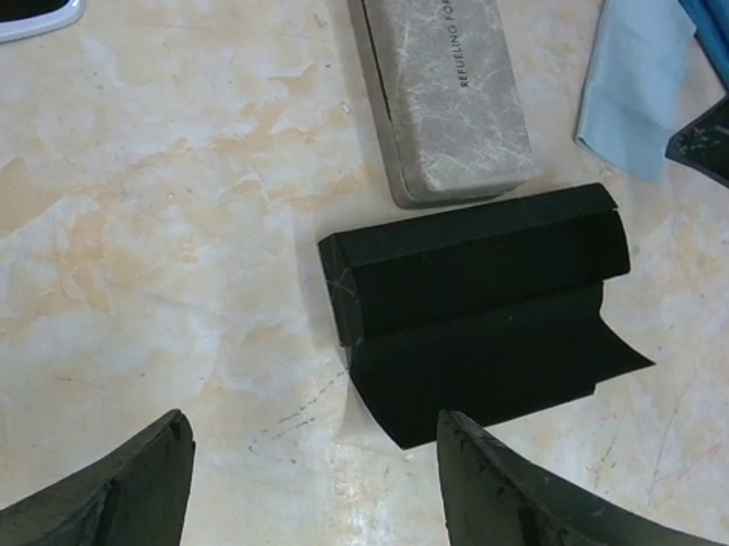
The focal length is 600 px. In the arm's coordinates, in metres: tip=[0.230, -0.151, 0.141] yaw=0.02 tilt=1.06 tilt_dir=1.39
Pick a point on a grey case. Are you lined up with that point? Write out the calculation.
Grey case: pixel (432, 39)
Going straight down, the gripper lands at: (226, 435)
Error right in the image ~ 0.088 m
Error up in the image ~ 0.186 m
Image right, in the arm's axes = (cos(yaw), sin(yaw)) = (cos(0.02), sin(0.02)) = (1.000, 0.020)
Image up, in the arm's axes = (-sin(yaw), cos(yaw)) = (-0.020, 1.000)
Move = error right * image right + error up * image up = 0.088 * (1.000, 0.020) + 0.186 * (-0.020, 1.000) = (0.084, 0.188) m
New position = tip + move = (0.230, -0.151) + (0.084, 0.188) = (0.314, 0.037) m
Distance to move = sqrt(0.084**2 + 0.188**2) = 0.206 m
Lined up (within 0.02 m)? 0.206 >= 0.02, so no
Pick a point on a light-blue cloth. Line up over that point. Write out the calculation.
Light-blue cloth: pixel (630, 112)
Going straight down, the gripper lands at: (226, 435)
Error right in the image ~ 0.243 m
Error up in the image ~ 0.196 m
Image right, in the arm's axes = (cos(yaw), sin(yaw)) = (cos(0.02), sin(0.02)) = (1.000, 0.020)
Image up, in the arm's axes = (-sin(yaw), cos(yaw)) = (-0.020, 1.000)
Move = error right * image right + error up * image up = 0.243 * (1.000, 0.020) + 0.196 * (-0.020, 1.000) = (0.239, 0.201) m
New position = tip + move = (0.230, -0.151) + (0.239, 0.201) = (0.469, 0.050) m
Distance to move = sqrt(0.239**2 + 0.201**2) = 0.312 m
Already lined up (within 0.02 m)? 0.312 >= 0.02, so no
